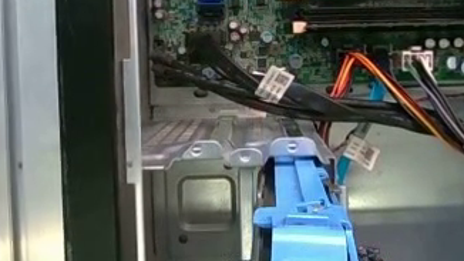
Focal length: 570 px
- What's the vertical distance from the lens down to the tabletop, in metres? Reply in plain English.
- The camera is 0.371 metres above the tabletop.
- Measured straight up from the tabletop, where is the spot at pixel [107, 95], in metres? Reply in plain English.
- Measured up from the tabletop, the spot at pixel [107, 95] is at 0.175 metres.
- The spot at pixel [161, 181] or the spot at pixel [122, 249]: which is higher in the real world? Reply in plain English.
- The one that's higher is the spot at pixel [122, 249].
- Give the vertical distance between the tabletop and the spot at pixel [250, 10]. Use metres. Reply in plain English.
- Measured up from the tabletop, the spot at pixel [250, 10] is at 0.018 metres.
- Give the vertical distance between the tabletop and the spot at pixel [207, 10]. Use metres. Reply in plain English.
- Measured up from the tabletop, the spot at pixel [207, 10] is at 0.022 metres.
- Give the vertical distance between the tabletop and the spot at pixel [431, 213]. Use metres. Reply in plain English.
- Relative to the tabletop, the height of the spot at pixel [431, 213] is 0.000 metres.
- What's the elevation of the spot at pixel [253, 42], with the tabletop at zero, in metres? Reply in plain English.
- The spot at pixel [253, 42] is 0.019 metres above the tabletop.
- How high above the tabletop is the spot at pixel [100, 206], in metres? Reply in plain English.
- Measured up from the tabletop, the spot at pixel [100, 206] is at 0.175 metres.
